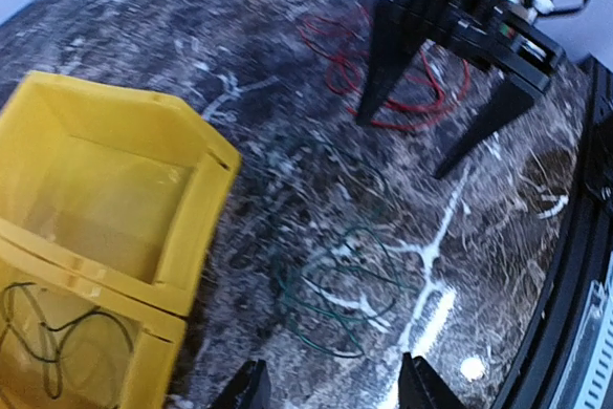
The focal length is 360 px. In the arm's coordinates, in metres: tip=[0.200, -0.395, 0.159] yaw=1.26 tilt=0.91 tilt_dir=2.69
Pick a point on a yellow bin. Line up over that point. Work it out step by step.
Yellow bin: pixel (117, 177)
Spot straight below the gripper: (295, 365)
Offset right in the picture ~ -0.148 m
Offset up in the picture ~ 0.129 m
Picture right, in the arm's axes = (cos(yaw), sin(yaw)) = (cos(1.26), sin(1.26)) = (0.306, 0.952)
Picture up, in the arm's axes = (-sin(yaw), cos(yaw)) = (-0.952, 0.306)
Move = offset right * picture right + offset up * picture up = -0.148 * (0.306, 0.952) + 0.129 * (-0.952, 0.306) = (-0.168, -0.101) m
Goal = tip + move = (0.200, -0.395) + (-0.168, -0.101) = (0.032, -0.496) m
Distance to move = sqrt((-0.168)**2 + (-0.101)**2) = 0.196 m
Lined up to begin with (within 0.02 m)? 0.196 >= 0.02, so no
